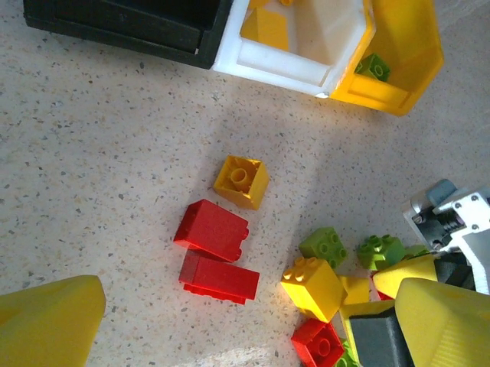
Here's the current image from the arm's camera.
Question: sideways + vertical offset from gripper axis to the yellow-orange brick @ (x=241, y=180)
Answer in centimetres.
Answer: 0.7 to the left; 3.1 down

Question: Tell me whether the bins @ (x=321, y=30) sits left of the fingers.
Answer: No

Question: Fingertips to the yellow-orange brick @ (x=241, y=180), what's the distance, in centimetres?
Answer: 14.4

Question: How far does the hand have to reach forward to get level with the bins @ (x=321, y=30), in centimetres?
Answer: 25.7

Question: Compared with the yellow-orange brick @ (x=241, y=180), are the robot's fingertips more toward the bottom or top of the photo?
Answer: Bottom

